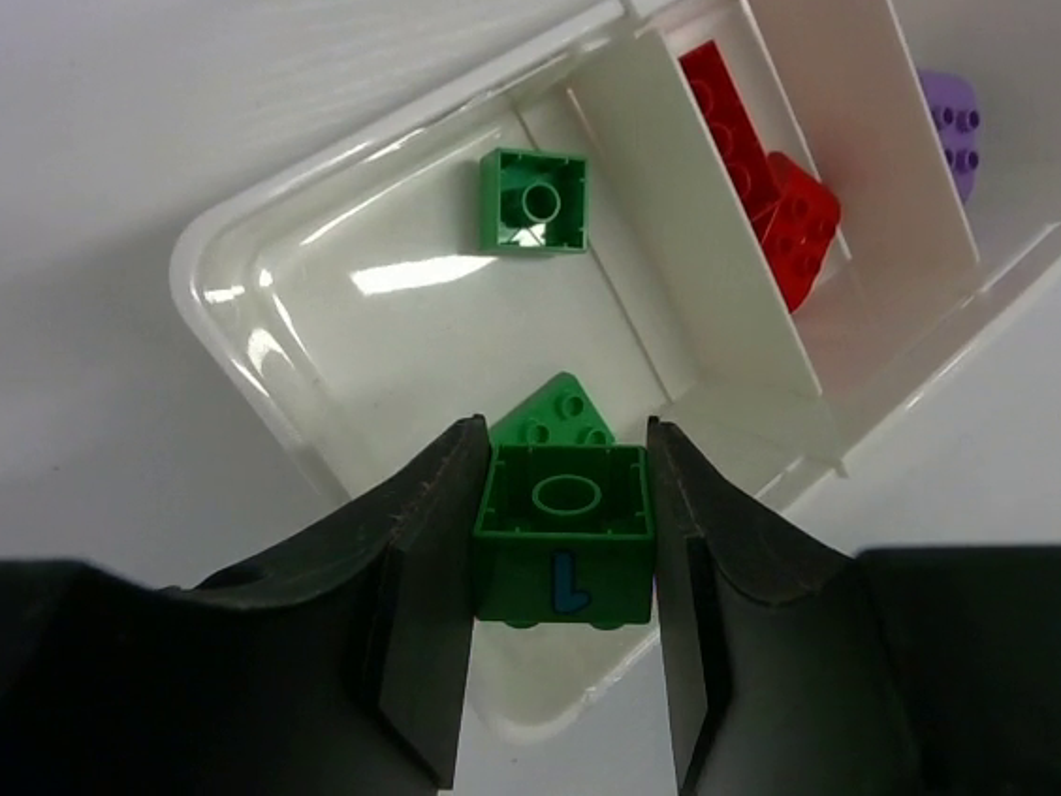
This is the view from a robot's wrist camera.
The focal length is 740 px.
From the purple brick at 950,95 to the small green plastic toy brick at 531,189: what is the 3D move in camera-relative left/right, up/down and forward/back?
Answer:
Left by 162 millimetres; down by 49 millimetres; back by 51 millimetres
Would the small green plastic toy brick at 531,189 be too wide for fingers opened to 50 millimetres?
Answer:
Nope
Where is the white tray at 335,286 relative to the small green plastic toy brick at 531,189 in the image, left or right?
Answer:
Left
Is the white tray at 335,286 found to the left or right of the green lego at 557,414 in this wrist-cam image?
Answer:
Left
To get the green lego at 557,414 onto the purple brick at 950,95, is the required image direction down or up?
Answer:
Up
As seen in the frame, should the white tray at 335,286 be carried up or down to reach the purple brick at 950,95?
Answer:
Up
